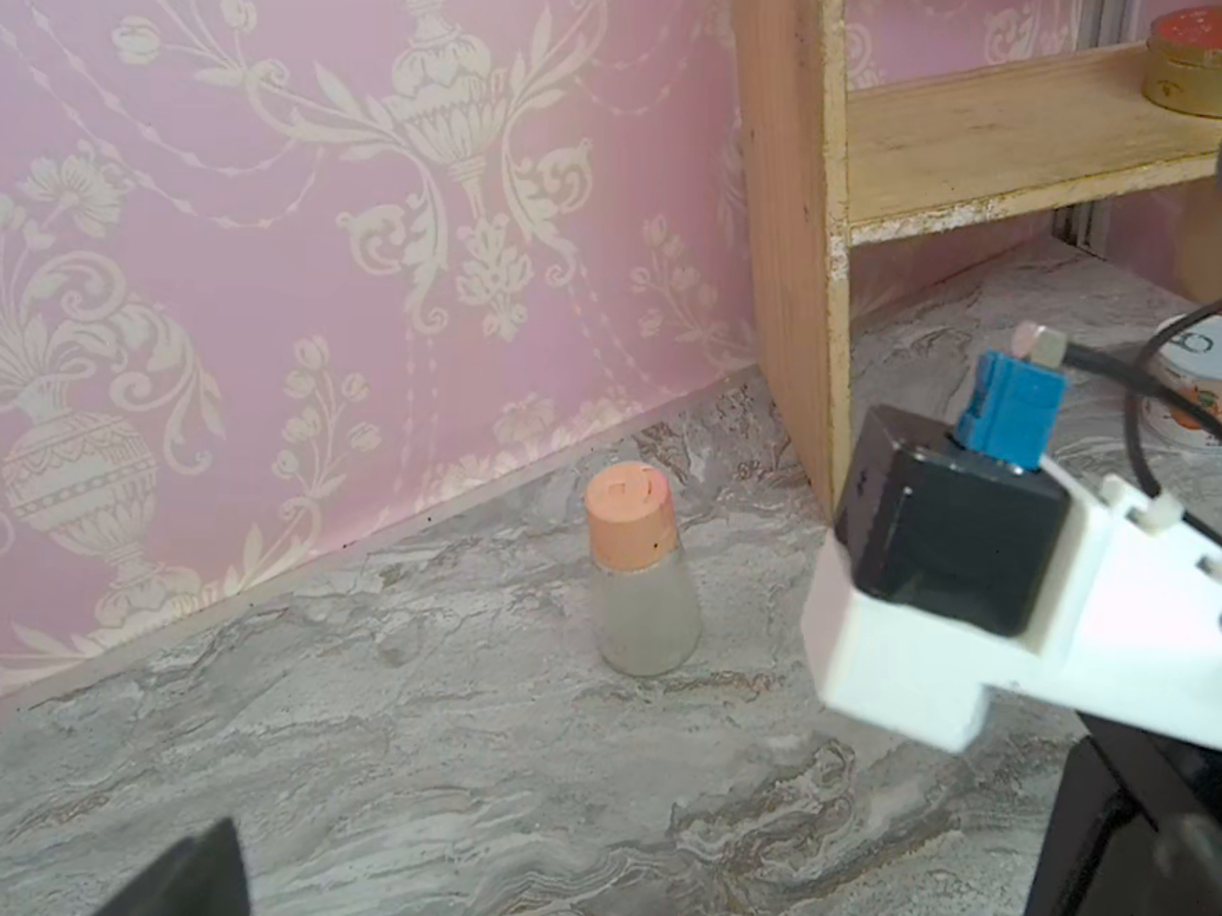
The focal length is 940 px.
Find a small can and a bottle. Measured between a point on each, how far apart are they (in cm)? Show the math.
Small can: pixel (1217, 49), depth ≈ 57.8 cm
Bottle: pixel (643, 585), depth ≈ 52.5 cm
Offset across the image ≈ 46.1 cm
Depth offset = 57.8 − 52.5 = 5.3 cm
Straight-line distance = √(offset across the image² + depth offset²) = √(46.1² + 5.3²) = 46.4 cm
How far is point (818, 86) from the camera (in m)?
0.493
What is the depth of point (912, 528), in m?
0.146
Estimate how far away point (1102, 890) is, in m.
0.176
